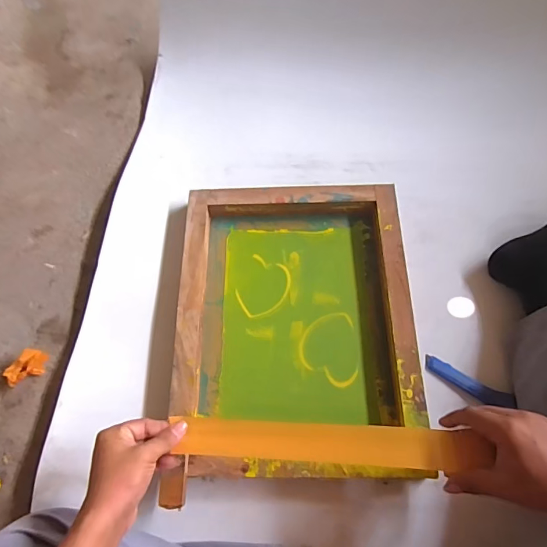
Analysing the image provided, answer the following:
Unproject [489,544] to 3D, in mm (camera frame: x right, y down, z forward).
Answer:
(291, 365, 554)

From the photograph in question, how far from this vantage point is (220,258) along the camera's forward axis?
2.443 ft

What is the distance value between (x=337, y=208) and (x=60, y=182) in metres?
0.577

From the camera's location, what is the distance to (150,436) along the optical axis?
49.1 cm

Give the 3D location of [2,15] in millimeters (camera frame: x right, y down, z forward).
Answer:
(-709, -673, 1074)

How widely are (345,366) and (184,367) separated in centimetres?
25.1

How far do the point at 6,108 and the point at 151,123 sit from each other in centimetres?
36.5

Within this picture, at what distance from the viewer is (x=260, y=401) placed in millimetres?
644

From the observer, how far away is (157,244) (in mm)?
755

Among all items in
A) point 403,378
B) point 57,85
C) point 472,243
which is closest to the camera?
point 403,378

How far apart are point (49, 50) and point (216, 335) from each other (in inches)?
33.78

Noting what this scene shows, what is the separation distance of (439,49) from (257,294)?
2.165ft

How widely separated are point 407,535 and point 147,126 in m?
0.866

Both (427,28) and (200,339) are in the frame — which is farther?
(427,28)

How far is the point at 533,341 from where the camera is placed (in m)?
0.585

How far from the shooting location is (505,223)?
708 millimetres

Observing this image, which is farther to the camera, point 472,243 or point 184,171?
point 184,171

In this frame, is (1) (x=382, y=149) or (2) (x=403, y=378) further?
(1) (x=382, y=149)

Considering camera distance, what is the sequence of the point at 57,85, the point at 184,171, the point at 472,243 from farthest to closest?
the point at 57,85 > the point at 184,171 > the point at 472,243

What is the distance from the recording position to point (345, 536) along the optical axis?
56.0cm

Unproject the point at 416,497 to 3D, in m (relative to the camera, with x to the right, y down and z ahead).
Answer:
(0.194, 0.304, 0.558)

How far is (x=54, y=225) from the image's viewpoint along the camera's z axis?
0.818 metres

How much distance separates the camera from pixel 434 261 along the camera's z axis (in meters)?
0.716
